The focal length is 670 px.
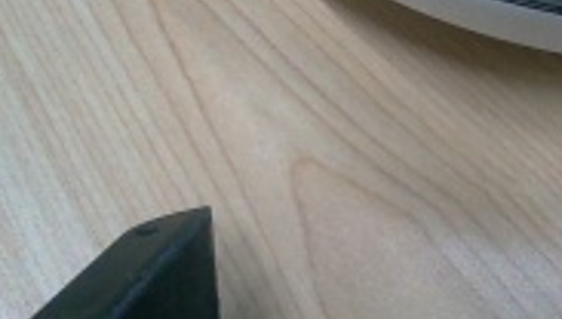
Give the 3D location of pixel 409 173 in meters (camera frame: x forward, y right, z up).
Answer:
(0.117, 0.023, -0.002)

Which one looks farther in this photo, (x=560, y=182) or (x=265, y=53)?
(x=265, y=53)

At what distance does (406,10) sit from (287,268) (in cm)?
6.2

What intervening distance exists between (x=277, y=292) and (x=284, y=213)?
0.58 inches

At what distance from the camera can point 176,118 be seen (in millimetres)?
131

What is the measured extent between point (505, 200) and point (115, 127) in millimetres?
73

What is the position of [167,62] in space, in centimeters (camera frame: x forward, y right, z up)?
(13.8, -2.1, 1.9)

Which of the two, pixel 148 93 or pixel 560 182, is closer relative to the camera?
pixel 560 182

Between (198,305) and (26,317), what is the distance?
0.041m

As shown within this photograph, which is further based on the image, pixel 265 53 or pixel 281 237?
pixel 265 53

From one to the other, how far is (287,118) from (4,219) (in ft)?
0.169

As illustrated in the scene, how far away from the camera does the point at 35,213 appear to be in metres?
0.123

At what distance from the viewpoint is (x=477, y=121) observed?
121mm

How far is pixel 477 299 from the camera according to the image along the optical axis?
0.334 ft

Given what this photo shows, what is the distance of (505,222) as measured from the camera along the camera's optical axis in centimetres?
10.9

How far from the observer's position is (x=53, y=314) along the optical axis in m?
0.069

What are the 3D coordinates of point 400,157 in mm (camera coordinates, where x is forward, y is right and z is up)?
(119, 22, 0)

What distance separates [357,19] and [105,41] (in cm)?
5.1

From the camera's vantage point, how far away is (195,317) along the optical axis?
84 mm

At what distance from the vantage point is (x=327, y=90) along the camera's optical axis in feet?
0.425

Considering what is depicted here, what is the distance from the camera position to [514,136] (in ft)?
0.388
